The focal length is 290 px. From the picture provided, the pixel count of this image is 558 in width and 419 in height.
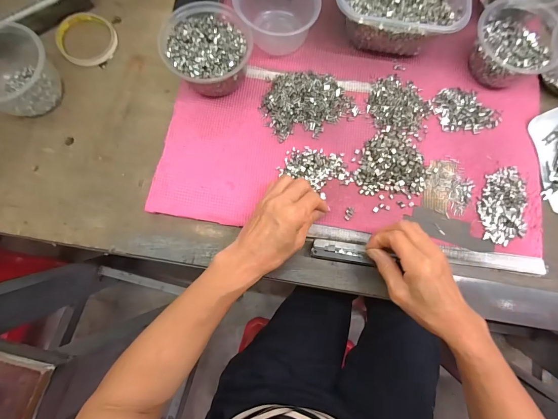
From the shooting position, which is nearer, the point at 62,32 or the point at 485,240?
the point at 485,240

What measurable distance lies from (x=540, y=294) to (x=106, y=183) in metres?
0.596

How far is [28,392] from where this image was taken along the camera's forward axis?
0.389 metres

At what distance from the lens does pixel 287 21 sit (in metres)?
0.458

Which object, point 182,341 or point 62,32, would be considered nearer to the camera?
point 182,341

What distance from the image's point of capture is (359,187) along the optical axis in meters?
0.393

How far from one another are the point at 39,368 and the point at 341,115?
53.3 centimetres

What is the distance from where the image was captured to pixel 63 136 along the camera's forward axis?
444 mm

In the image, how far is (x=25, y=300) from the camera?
26.95 inches

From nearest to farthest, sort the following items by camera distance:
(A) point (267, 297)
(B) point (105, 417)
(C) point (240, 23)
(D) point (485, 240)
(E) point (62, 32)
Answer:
(B) point (105, 417)
(D) point (485, 240)
(C) point (240, 23)
(E) point (62, 32)
(A) point (267, 297)

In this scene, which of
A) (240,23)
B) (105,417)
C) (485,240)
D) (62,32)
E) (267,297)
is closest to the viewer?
(105,417)

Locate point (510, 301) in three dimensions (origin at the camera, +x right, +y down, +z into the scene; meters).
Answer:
(0.300, 0.120, 0.348)

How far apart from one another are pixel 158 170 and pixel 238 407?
36.6cm

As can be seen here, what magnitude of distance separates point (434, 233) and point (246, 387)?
14.91 inches

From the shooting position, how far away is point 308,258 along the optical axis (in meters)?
0.385

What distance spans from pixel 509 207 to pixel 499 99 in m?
0.165

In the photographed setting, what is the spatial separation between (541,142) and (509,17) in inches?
7.29

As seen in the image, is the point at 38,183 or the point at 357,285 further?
the point at 38,183

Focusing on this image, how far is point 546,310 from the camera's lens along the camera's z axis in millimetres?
344

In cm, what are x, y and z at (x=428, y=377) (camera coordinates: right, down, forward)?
(25.3, 28.5, 45.9)

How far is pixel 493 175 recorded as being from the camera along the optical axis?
38.5cm

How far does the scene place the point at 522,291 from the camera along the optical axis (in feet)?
1.148

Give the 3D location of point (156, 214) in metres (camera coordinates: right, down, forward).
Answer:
(-0.160, 0.009, 0.406)
